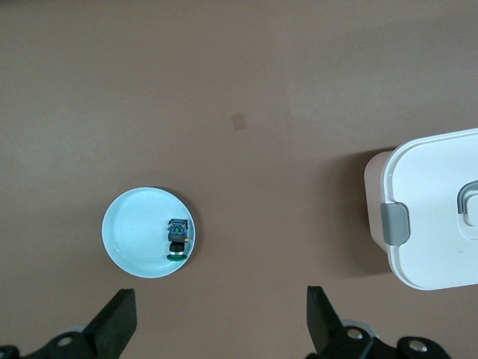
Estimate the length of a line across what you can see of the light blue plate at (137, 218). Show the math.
Physical size ≈ 18.1 cm
Opposite edges: (148, 188), (148, 277)
Apparent size = 277 − 188 = 89 px
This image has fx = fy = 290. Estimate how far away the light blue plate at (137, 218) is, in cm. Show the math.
Distance = focal length × physical size ÷ apparent size = 290 × 18.1 ÷ 89 = 59.0 cm
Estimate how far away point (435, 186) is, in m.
0.42
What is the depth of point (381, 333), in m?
0.61
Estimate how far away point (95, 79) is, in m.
0.55
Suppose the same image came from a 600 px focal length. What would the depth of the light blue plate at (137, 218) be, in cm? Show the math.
Distance = focal length × physical size ÷ apparent size = 600 × 18.1 ÷ 89 = 122.0 cm
